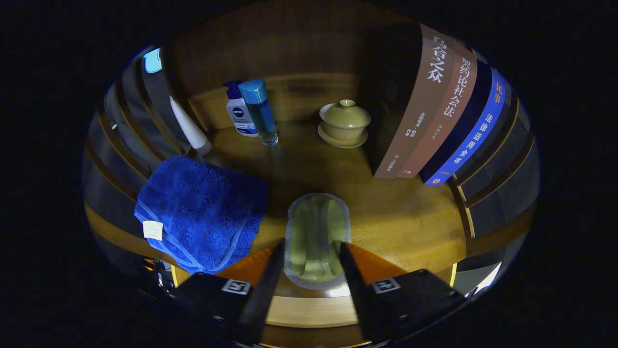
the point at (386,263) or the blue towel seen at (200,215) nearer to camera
the point at (386,263)
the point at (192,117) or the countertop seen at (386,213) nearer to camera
the countertop seen at (386,213)
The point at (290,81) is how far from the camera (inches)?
around 8.7 inches
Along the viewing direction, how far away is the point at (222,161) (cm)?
around 26.0 centimeters
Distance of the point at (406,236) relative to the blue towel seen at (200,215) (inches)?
around 10.0 inches
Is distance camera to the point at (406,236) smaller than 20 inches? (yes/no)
yes
